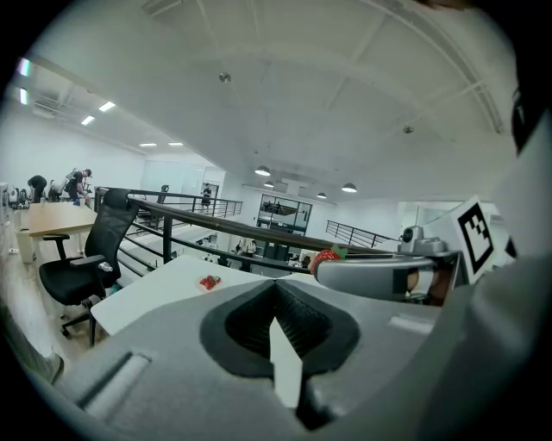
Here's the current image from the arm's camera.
Estimate the true distance between point (x=308, y=136) and point (x=279, y=223).
=> 16.8 feet.
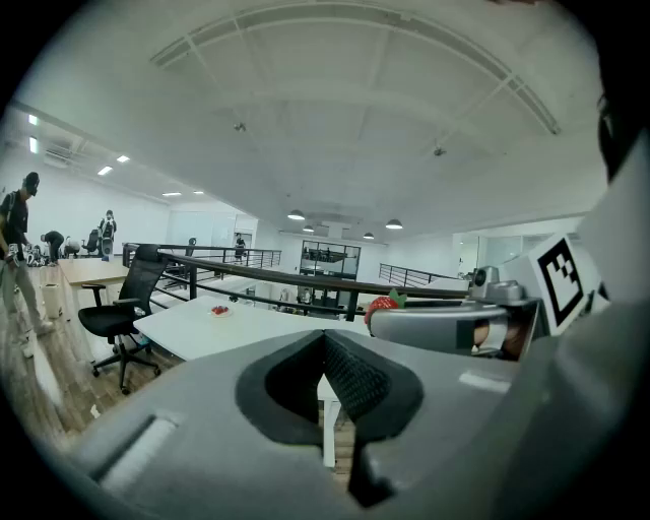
Estimate the true distance between point (x=349, y=323) and point (x=231, y=214).
=> 20.4 feet.
